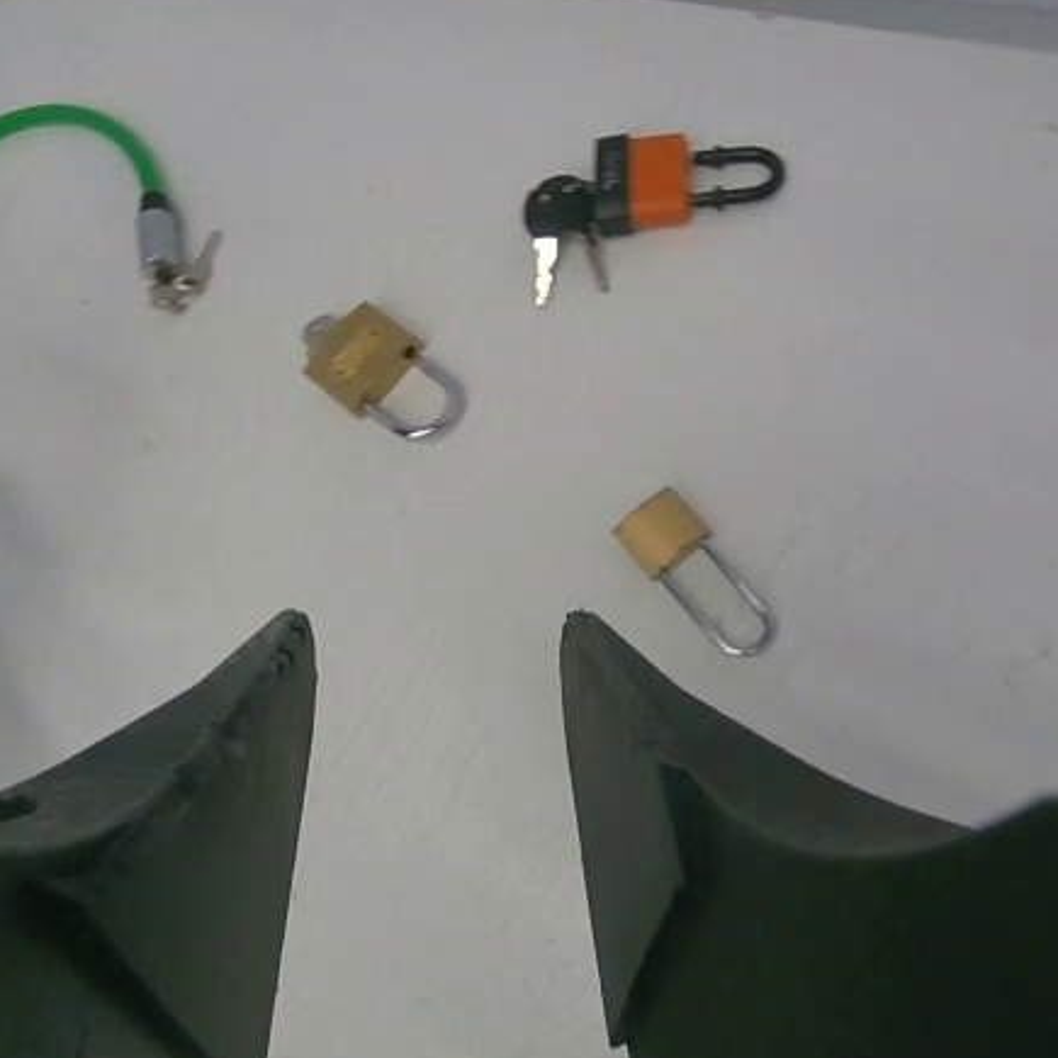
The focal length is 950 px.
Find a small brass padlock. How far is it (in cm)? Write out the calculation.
Position in the image: (361, 353)
Edges: (350, 412), (415, 333)
Span in pixels = √((415 - 350)² + (412 - 333)²) = 102 px
Physical span ≈ 4.9 cm
Depth = focal length · physical span / span in pixels = 950 · 4.9 / 102 = 45.6 cm
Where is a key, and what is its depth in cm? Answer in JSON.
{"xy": [560, 207], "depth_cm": 43.7}
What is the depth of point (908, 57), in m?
0.423
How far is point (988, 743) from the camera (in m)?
0.323
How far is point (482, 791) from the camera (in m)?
0.380
